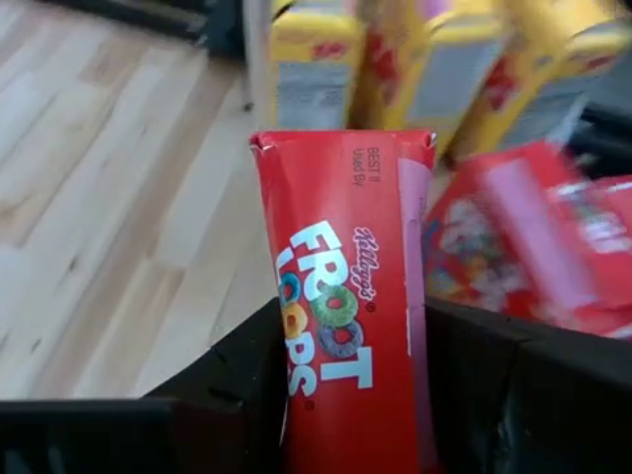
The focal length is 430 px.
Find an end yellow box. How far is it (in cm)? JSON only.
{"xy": [316, 32], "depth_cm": 19.7}
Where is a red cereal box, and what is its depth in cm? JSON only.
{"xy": [342, 178], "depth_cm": 8.4}
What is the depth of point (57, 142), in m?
0.469
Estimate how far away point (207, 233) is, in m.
0.429
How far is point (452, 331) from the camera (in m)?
0.080
